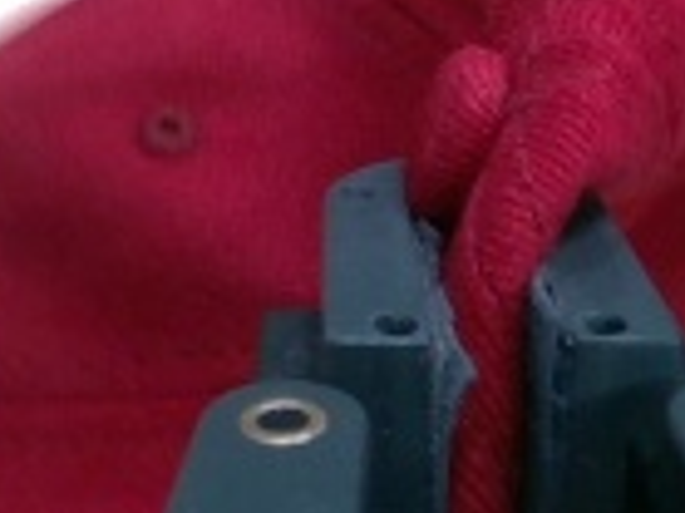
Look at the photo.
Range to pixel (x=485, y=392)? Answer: Estimated at 0.088 meters.
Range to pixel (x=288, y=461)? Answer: Estimated at 0.069 meters.
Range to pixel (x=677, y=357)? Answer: Estimated at 0.080 meters.
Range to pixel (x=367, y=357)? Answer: Estimated at 0.080 meters.
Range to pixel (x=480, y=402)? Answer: Estimated at 0.088 meters.
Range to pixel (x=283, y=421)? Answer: Estimated at 0.075 meters.
